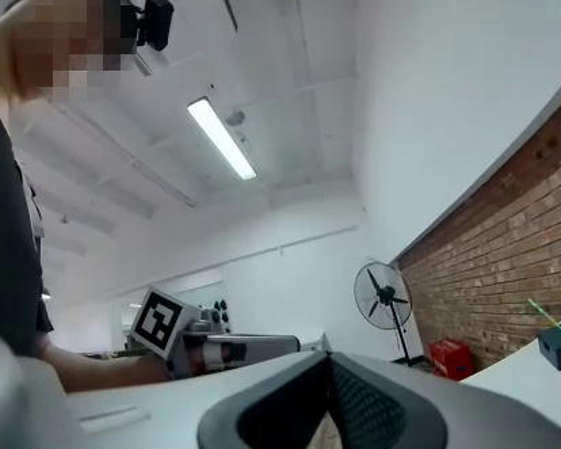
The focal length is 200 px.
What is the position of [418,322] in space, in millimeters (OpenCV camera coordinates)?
(1670, 1202, 1962)

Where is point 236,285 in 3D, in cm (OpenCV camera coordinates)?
(-72.5, 95.3, 321.8)

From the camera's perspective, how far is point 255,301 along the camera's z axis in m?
3.031

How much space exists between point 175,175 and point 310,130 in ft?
6.946

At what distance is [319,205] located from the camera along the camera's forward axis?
322.6 centimetres

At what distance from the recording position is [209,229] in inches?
145.97

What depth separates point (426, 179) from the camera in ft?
3.490

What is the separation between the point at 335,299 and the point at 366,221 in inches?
49.41

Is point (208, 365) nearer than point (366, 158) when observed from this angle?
Yes

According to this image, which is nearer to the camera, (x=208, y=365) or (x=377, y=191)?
(x=208, y=365)

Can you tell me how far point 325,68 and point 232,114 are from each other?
989 millimetres

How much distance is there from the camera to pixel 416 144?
42.33 inches

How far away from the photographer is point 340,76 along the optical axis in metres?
1.814

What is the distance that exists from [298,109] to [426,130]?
1620mm

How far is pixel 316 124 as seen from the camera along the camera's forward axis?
2.419 m

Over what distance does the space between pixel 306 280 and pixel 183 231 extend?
100.07 inches

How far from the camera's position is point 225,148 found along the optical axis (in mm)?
2222

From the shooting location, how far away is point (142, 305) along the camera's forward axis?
22.2cm

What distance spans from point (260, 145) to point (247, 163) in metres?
0.404

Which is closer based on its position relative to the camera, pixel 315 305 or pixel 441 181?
pixel 441 181

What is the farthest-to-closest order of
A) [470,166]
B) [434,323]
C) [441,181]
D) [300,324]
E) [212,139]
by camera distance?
1. [300,324]
2. [212,139]
3. [434,323]
4. [441,181]
5. [470,166]

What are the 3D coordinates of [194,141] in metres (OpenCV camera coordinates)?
(-1.133, -1.071, 2.627)

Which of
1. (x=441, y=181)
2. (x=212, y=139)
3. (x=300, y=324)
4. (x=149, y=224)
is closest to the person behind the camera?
(x=441, y=181)
